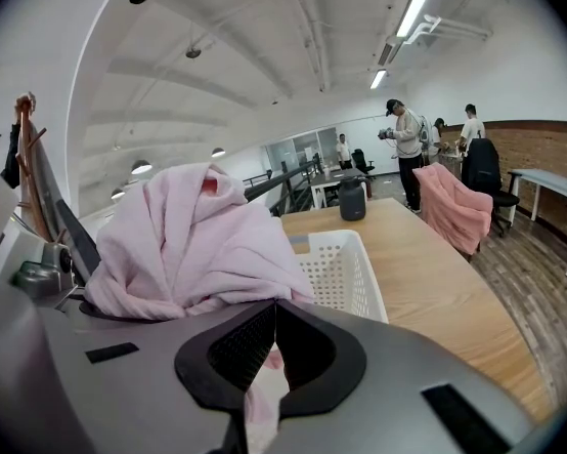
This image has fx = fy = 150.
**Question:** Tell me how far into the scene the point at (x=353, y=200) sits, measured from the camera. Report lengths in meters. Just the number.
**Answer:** 0.69

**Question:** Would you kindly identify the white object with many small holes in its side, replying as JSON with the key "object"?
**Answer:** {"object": "basket"}

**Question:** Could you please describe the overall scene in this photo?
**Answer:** The photo shows a bright, open indoor workspace with a white ceiling, wooden-topped tables and several people standing in the background. In the foreground, dark gripper jaws are close to a pale pink cloth and a white basket on a table. A brick wall and office chairs can be seen on the right.

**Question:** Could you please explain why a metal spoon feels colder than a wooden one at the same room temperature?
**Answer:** Metal conducts heat away from your hand faster than wood does.

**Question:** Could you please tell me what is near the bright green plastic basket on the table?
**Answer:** The basket is white, not green; a pale pink cloth is beside it.

